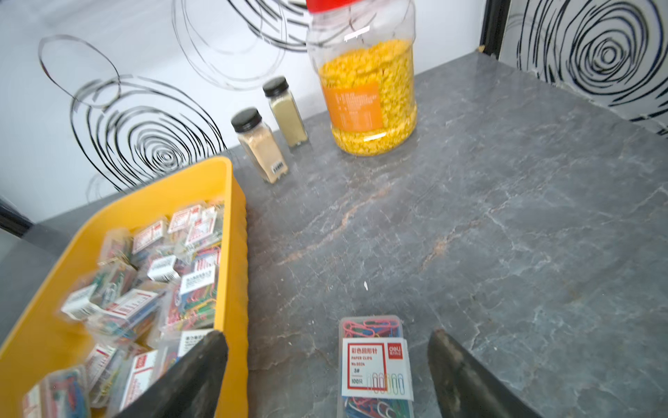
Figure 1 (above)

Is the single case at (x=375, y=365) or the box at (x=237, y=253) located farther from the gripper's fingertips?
The box
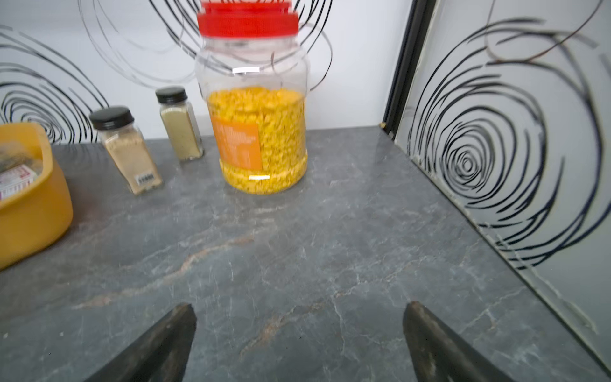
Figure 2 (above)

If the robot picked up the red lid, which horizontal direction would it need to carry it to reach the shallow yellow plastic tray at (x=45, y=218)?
Left
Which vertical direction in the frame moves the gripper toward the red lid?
Up
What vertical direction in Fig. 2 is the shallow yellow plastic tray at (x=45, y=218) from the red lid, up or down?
Down
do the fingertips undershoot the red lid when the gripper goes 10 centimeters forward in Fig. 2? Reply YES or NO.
YES
